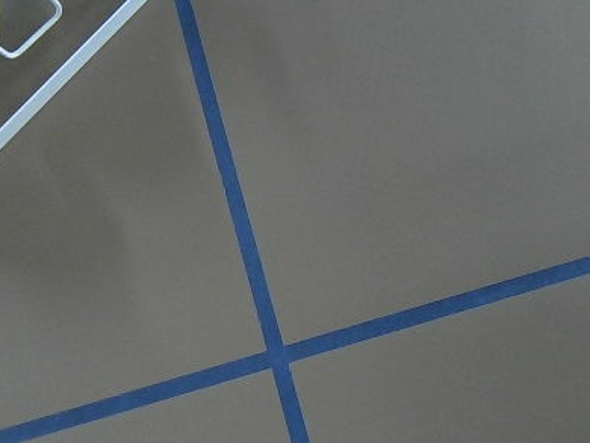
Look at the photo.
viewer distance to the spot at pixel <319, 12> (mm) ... 436
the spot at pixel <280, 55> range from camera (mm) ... 433
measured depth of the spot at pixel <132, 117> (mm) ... 433
